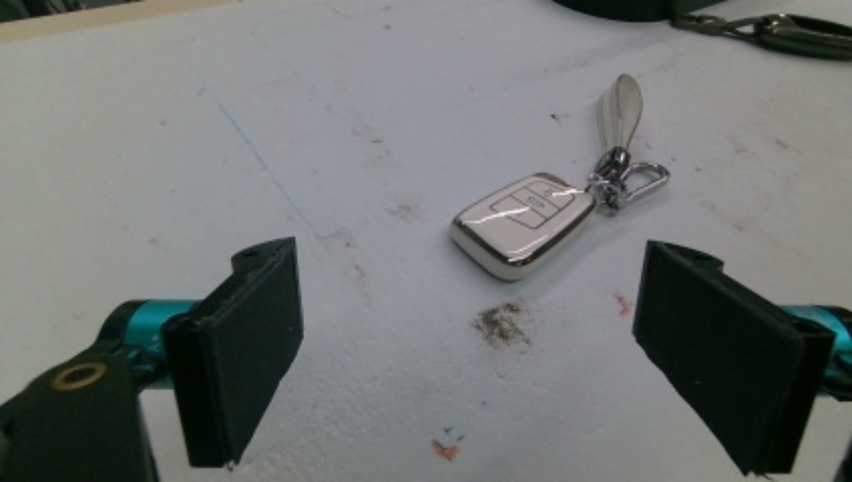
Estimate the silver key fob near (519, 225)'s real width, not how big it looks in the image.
It's about 39 millimeters across.
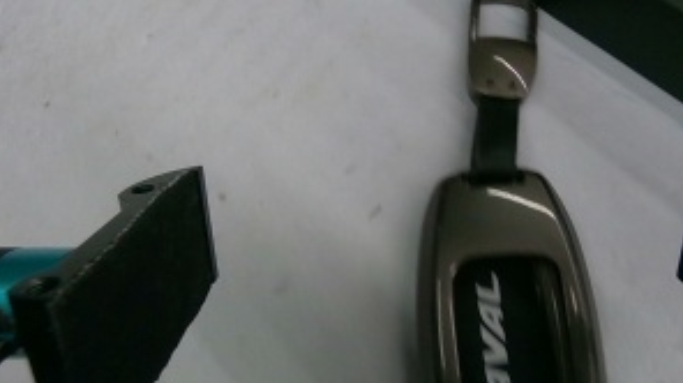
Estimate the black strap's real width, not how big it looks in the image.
It's about 11 millimeters across.
